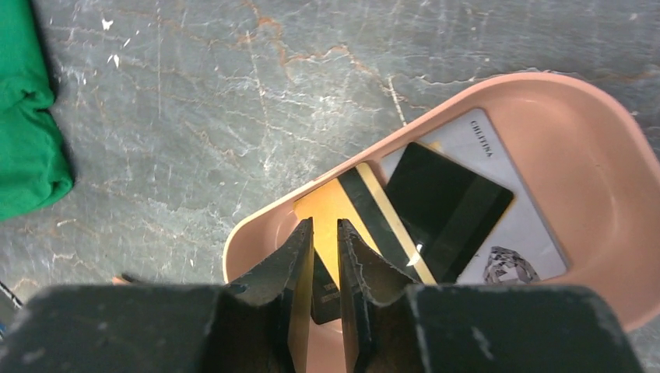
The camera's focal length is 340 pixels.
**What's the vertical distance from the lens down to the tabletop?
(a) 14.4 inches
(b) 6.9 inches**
b

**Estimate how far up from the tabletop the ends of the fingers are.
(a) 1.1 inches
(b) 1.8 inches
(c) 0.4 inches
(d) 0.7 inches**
b

